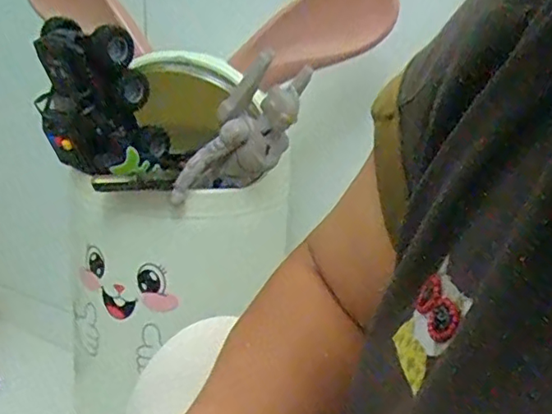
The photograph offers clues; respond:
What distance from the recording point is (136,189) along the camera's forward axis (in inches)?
20.48

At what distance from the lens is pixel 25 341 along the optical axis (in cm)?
105.4

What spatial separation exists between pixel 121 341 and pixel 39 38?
1.010ft

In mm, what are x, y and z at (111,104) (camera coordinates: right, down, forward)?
(-155, -97, 548)

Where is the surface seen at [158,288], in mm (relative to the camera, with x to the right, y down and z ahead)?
(-114, 80, 567)

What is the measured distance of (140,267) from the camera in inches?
21.74

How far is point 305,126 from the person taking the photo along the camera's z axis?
24.82 inches

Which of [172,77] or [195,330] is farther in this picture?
[172,77]

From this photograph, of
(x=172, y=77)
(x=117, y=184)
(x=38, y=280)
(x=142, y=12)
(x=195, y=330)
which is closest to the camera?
(x=195, y=330)

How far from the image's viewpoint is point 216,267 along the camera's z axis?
1.934ft

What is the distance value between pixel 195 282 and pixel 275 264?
111mm

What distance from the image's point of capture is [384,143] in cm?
27.9

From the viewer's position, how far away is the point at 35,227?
2.826 feet

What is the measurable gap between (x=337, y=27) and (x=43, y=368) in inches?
33.34

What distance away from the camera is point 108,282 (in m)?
0.576

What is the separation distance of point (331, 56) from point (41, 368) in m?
0.827

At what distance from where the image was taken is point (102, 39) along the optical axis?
51.7 cm

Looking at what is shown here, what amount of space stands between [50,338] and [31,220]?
342 millimetres

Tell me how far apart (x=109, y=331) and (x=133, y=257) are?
4.02 inches

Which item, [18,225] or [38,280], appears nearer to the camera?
[18,225]

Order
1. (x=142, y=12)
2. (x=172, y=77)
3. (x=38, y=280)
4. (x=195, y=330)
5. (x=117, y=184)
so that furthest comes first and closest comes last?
(x=38, y=280), (x=142, y=12), (x=172, y=77), (x=117, y=184), (x=195, y=330)

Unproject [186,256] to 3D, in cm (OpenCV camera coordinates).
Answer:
(-8.6, 4.8, 56.1)

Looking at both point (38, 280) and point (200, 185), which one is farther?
point (38, 280)
